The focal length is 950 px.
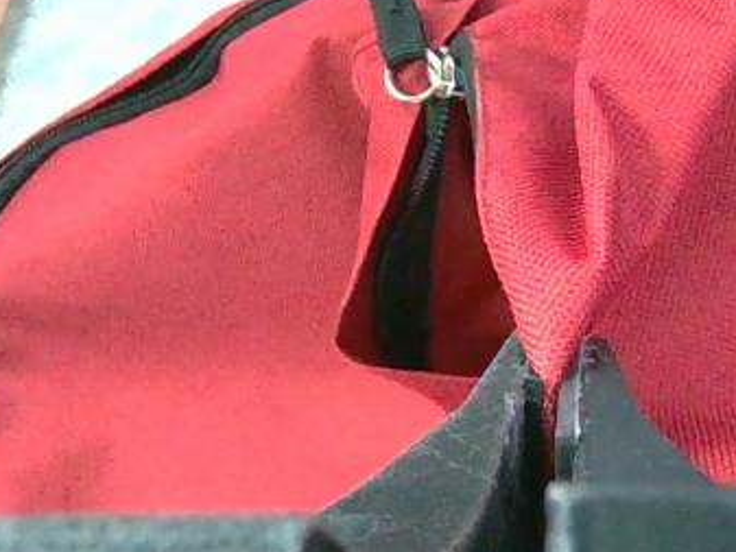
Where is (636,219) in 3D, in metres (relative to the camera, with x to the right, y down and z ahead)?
(0.040, -0.008, 0.136)

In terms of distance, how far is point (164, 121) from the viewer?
283 millimetres

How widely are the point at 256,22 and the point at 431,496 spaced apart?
212 mm

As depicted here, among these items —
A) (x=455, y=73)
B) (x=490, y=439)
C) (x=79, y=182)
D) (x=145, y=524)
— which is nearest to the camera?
(x=145, y=524)

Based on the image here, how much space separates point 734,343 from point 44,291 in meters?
0.197

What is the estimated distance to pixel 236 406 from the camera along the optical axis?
294 mm

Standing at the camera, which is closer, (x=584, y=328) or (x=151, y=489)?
(x=584, y=328)

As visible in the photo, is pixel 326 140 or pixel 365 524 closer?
pixel 365 524

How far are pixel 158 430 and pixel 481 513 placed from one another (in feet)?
0.770

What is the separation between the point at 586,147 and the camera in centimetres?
14.0

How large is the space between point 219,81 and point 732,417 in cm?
16.8

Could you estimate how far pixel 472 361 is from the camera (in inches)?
9.51

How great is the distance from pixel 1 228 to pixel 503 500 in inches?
9.87

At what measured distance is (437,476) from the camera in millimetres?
91

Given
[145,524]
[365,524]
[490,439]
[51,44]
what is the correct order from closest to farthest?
[145,524] < [365,524] < [490,439] < [51,44]

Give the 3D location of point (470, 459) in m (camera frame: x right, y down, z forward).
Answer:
(0.010, 0.018, 0.095)

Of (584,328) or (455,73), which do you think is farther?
(455,73)

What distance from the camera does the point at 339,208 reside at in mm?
263

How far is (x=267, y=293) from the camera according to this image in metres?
0.279

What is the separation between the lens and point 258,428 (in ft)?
0.953

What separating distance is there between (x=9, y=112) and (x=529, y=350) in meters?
0.385

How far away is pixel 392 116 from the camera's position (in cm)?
21.7

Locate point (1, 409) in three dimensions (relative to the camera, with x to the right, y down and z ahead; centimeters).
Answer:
(-10.5, 3.9, 31.6)
